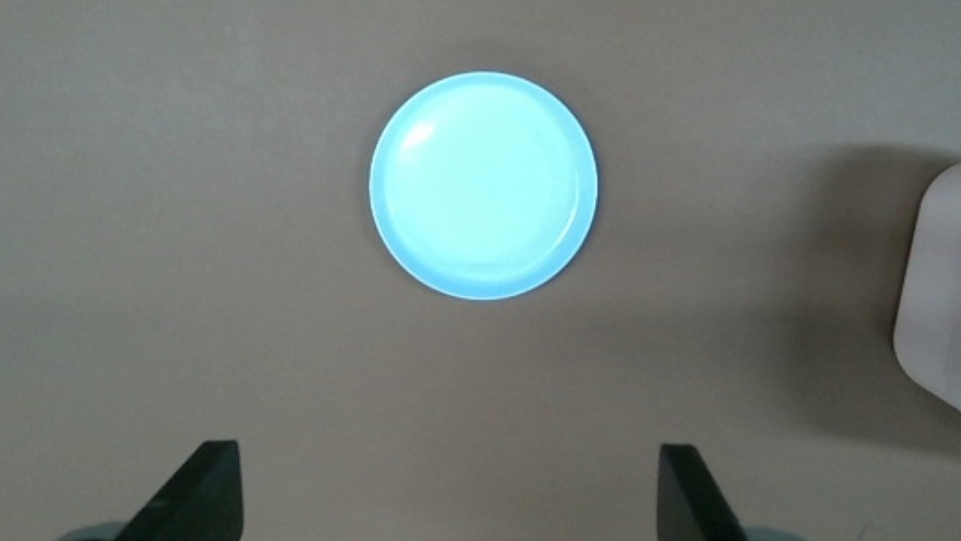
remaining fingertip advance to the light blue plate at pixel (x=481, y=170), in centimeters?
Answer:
43.3 cm along the approach axis.
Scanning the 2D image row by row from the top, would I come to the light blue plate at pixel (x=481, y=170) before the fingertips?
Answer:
Yes.
